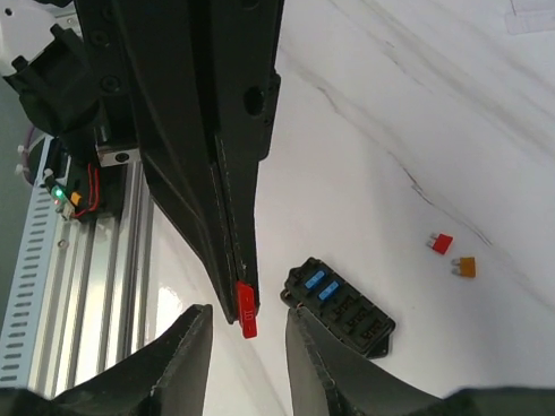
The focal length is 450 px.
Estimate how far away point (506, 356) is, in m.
0.36
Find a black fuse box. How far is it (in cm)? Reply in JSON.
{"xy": [315, 287], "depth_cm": 38.5}
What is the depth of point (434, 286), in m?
0.40
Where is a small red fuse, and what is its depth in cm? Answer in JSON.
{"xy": [247, 297], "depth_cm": 16.6}
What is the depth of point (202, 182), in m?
0.15
